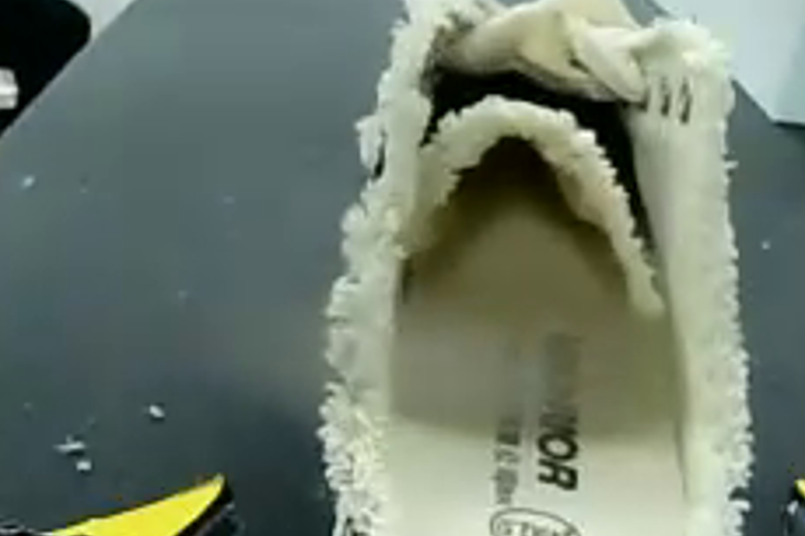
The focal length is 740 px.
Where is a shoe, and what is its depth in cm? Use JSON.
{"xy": [533, 425], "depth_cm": 15.7}
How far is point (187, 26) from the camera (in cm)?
39.1
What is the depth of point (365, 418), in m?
0.12
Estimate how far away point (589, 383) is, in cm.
16.9
